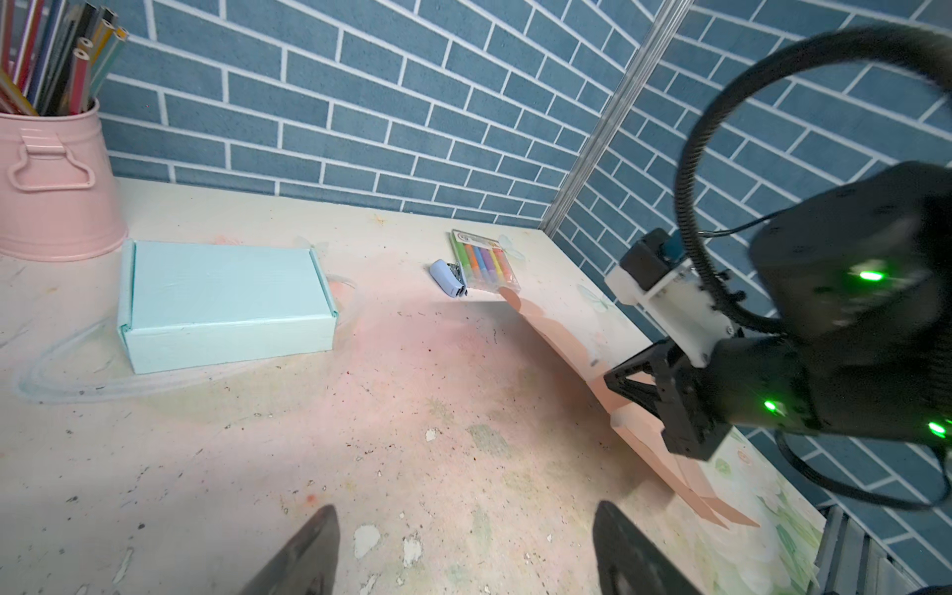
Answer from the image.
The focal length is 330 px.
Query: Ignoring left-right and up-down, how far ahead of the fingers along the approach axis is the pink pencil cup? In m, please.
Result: Roughly 0.237 m
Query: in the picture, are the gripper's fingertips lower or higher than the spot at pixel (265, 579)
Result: Higher
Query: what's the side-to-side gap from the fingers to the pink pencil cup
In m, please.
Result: 0.337 m to the left
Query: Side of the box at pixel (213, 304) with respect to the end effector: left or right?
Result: Left
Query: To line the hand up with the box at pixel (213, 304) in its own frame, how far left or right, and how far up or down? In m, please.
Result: 0.209 m to the left and 0.024 m down
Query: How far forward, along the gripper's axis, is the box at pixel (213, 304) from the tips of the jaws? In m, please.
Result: Roughly 0.202 m
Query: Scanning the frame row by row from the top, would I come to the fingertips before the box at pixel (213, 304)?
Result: No
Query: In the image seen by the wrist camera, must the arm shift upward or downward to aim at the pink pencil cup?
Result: Up
